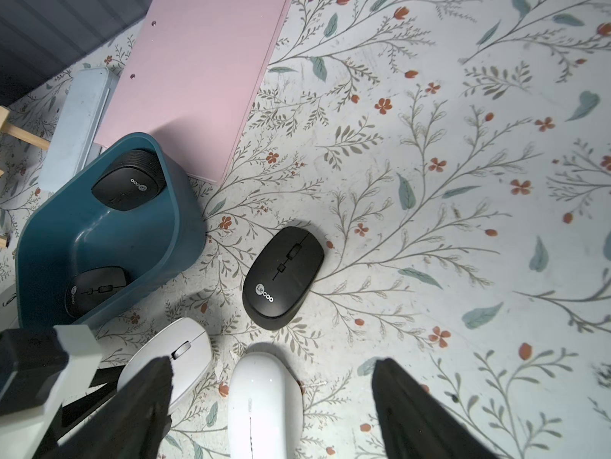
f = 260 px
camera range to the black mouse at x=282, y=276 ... 9.4 inches
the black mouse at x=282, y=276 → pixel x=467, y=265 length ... 6.2 inches
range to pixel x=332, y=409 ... 9.3 inches
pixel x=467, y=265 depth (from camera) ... 9.2 inches
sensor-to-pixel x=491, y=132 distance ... 9.8 inches
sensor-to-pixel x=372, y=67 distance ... 11.4 inches
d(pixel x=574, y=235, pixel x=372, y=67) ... 8.8 inches
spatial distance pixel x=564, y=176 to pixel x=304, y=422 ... 11.4 inches
